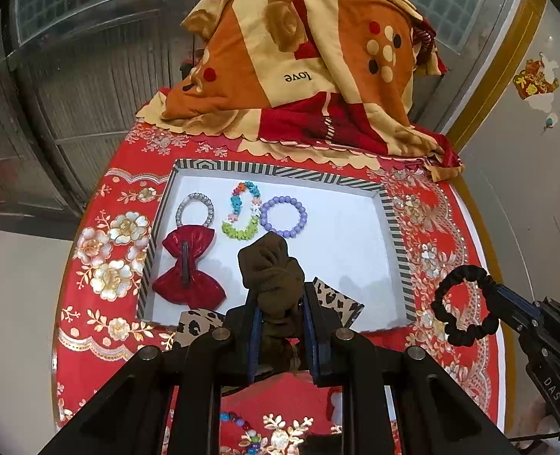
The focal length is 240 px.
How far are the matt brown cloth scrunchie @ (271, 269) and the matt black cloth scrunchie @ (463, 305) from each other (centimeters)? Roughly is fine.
About 41 centimeters.

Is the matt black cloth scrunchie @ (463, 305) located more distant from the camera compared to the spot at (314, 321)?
Yes

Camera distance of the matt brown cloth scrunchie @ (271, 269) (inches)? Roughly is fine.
Depth: 5 inches.

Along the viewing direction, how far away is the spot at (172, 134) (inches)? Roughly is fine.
16 inches.

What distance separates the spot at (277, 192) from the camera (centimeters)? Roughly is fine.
Looks like 36 centimeters.

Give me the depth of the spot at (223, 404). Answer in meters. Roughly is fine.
The depth is 0.20 meters.

